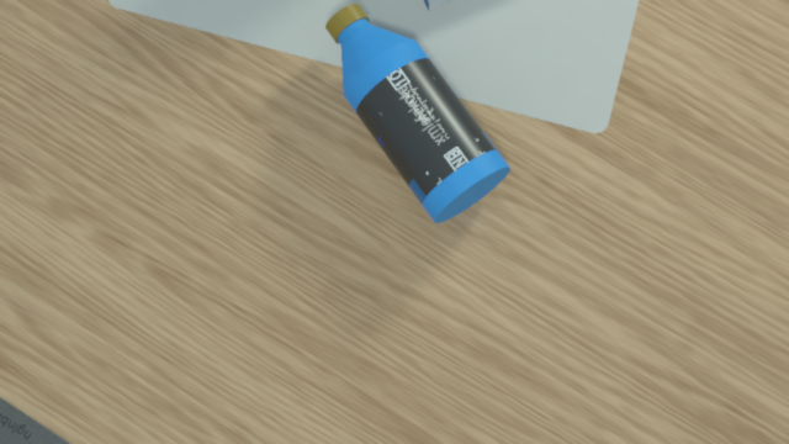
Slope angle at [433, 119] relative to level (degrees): 5
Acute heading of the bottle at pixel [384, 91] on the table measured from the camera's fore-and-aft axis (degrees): 35
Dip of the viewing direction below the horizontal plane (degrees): 76
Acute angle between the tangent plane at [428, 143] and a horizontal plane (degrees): 18
